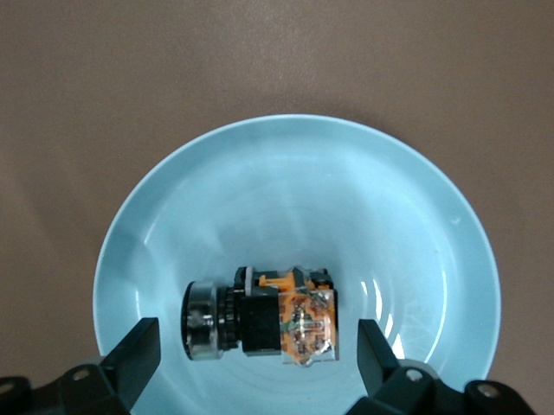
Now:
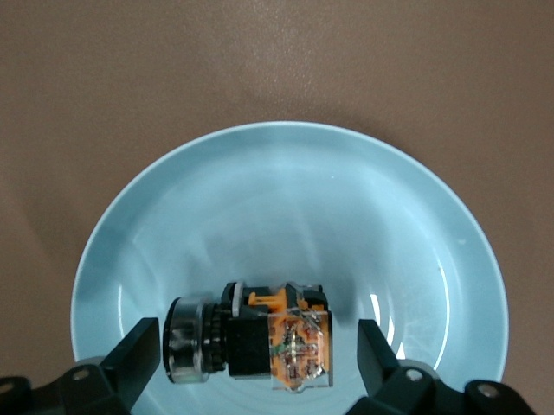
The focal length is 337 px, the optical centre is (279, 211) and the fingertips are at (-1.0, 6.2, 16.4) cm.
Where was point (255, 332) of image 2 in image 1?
[267, 310]
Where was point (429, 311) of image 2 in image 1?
[428, 292]
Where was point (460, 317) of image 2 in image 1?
[457, 296]
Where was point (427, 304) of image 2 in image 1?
[425, 285]
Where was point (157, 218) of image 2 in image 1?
[171, 208]
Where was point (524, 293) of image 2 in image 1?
[516, 273]
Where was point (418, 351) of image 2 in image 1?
[418, 329]
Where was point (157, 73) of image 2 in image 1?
[170, 72]
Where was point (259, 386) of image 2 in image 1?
[270, 361]
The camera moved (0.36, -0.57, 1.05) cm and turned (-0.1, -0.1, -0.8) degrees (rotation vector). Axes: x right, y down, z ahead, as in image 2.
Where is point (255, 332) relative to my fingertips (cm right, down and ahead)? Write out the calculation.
In image 1: (267, 310)
Lens distortion: small
With the camera's turn undone = (267, 310) rotated by (0.1, 0.1, 0.8) degrees = (266, 309)
Shift in y = 309 − 332 = -23 px
Pixels from centre = 309 − 211 = 98 px
Depth = (focal length × move down − pixels from centre × move ahead) / shift = (337 × (-0.57) − 98 × 1.05) / (-23) = (-192.09 − 102.9) / (-23) = -294.99 / (-23) = 12.8 cm
Right of the camera = (x − centre x) × depth / focal length = (255 − 279) × 12.8 / 337 = -0.9 cm
Down from the camera = (y − centre y) × depth / focal length = (332 − 211) × 12.8 / 337 = 4.6 cm
From the fingertips = (right, down, depth) − fingertips = (-0.9, 4.6, 12.8) − (-1.0, 6.2, 16.4) = (0.1, -1.6, -3.6) cm
Between the fingers? no
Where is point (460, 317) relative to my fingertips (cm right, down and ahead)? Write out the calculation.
In image 1: (457, 296)
Lens distortion: small
With the camera's turn undone = (457, 296) rotated by (0.1, 0.1, 0.8) degrees = (456, 298)
Shift in y = 298 − 317 = -19 px
Pixels from centre = 298 − 211 = 87 px
Depth = (focal length × move down − pixels from centre × move ahead) / shift = (337 × (-0.57) − 87 × 1.05) / (-19) = (-192.09 − 91.35) / (-19) = -283.44 / (-19) = 14.9 cm
Right of the camera = (x − centre x) × depth / focal length = (460 − 279) × 14.9 / 337 = 8.0 cm
Down from the camera = (y − centre y) × depth / focal length = (317 − 211) × 14.9 / 337 = 4.7 cm
From the fingertips = (right, down, depth) − fingertips = (8.0, 4.7, 14.9) − (-1.0, 6.2, 16.4) = (9.0, -1.5, -1.5) cm
Between the fingers? no
